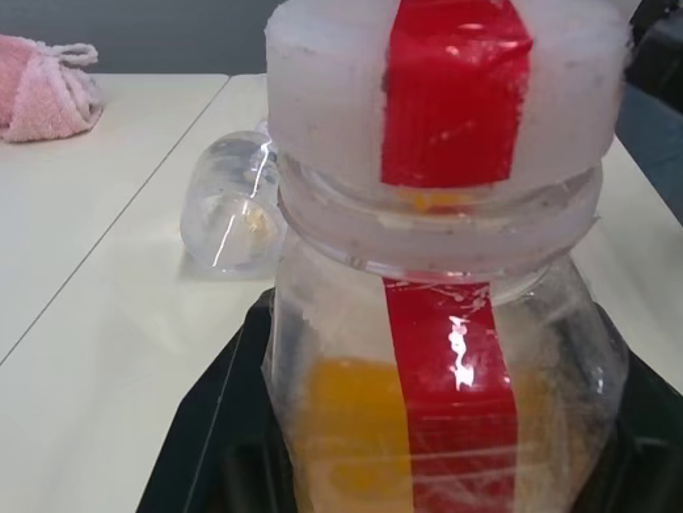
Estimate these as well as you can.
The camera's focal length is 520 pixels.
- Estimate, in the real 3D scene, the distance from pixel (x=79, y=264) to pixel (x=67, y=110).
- approx. 21.5 centimeters
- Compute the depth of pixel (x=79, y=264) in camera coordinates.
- approx. 33.2 centimeters
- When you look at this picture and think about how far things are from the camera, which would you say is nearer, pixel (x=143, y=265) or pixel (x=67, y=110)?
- pixel (x=143, y=265)
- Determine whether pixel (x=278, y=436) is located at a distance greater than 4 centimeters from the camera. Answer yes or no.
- yes
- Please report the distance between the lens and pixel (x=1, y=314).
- approx. 29.7 centimeters
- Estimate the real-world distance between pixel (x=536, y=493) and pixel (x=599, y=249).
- approx. 29.7 centimeters
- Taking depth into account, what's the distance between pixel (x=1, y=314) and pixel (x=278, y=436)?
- approx. 29.8 centimeters
